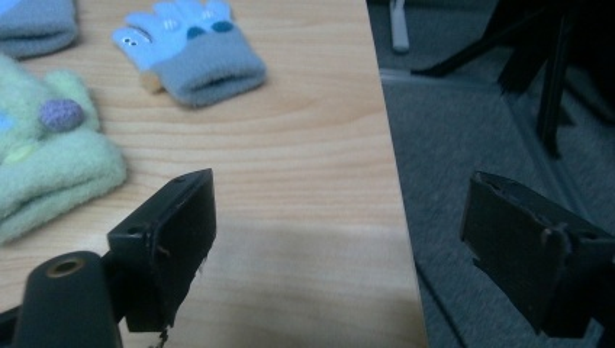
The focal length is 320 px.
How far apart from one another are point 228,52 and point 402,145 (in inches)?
38.42

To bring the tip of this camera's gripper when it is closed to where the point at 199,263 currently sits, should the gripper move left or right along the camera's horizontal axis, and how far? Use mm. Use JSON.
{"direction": "left", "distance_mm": 38}

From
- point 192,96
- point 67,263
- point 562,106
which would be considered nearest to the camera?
point 67,263

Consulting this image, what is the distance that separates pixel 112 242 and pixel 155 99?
0.142m

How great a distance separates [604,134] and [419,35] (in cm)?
87.3

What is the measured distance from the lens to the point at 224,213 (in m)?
0.135

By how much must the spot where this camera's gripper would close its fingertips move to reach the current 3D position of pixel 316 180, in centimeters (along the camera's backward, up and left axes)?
(-3.6, 0.5, 0.4)

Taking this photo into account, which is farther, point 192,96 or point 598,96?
point 598,96

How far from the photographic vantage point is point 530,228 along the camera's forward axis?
0.068m

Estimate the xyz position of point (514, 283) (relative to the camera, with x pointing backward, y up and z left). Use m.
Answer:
(-0.073, -0.026, -0.049)

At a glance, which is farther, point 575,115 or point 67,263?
point 575,115

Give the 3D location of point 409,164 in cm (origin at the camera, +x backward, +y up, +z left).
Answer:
(-103.1, 3.3, -33.9)

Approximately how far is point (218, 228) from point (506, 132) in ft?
4.220

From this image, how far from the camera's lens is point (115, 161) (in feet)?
0.439

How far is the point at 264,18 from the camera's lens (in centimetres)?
24.9

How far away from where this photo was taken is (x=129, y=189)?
0.466ft

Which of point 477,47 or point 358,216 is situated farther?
point 477,47

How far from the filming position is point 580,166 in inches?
40.89

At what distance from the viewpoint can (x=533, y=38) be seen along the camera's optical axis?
1.112 meters

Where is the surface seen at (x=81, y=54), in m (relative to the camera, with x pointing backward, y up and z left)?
(-0.209, 0.081, 0.150)

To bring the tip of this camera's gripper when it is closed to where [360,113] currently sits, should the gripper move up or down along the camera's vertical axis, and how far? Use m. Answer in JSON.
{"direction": "up", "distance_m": 0.043}

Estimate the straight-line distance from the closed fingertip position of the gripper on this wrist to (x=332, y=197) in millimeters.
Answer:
30

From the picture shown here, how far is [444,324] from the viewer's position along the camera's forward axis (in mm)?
738

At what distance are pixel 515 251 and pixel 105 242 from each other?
13.9cm

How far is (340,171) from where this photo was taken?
0.152 m

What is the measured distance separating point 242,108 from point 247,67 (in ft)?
0.074

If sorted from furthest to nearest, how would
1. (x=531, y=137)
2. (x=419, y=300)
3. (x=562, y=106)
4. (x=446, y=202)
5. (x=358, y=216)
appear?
1. (x=562, y=106)
2. (x=531, y=137)
3. (x=446, y=202)
4. (x=358, y=216)
5. (x=419, y=300)
